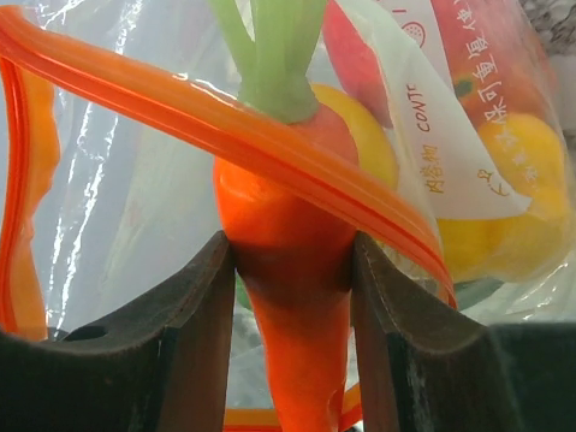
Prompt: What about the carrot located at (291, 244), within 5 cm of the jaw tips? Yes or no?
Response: yes

